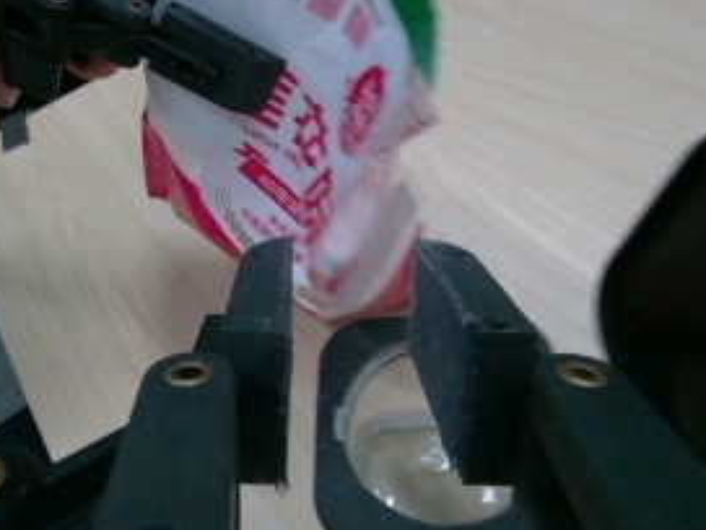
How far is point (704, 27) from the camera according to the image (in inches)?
15.79

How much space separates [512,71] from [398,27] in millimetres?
269

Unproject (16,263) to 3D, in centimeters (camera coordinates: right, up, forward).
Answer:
(-21.4, 0.1, 34.0)

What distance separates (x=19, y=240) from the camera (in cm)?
35.3

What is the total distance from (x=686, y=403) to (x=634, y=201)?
0.20 metres

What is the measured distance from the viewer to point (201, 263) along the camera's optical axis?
1.060ft

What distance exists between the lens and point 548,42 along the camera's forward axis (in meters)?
0.41

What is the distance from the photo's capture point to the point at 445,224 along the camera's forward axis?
0.32 m

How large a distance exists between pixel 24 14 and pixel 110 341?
0.627ft

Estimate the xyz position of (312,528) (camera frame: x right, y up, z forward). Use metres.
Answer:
(-0.017, -0.108, 0.232)

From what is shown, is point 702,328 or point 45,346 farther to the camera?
point 45,346

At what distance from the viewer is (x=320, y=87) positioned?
0.566 feet

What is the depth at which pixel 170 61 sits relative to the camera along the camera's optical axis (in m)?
0.16

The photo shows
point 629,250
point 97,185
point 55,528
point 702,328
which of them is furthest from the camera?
point 97,185

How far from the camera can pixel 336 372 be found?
182 millimetres

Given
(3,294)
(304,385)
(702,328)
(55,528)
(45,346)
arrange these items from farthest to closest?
(3,294), (45,346), (304,385), (702,328), (55,528)

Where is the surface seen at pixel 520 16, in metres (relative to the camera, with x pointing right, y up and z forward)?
(0.126, 0.189, 0.434)

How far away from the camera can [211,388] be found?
67mm

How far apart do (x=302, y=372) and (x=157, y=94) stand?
0.484 ft

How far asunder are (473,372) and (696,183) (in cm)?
9.2

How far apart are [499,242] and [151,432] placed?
270 millimetres

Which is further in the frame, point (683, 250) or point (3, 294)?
point (3, 294)

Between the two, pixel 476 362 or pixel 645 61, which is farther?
pixel 645 61
